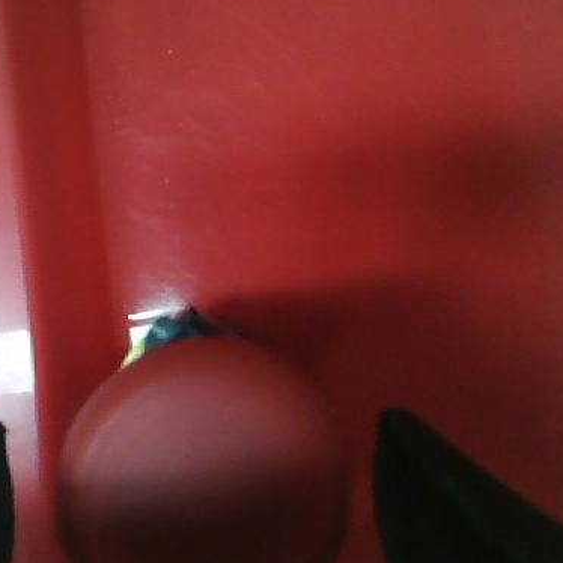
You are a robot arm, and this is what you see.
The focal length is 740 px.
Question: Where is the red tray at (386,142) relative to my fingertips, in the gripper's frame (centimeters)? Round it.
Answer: Shift 4 cm right, 4 cm up and 7 cm forward.

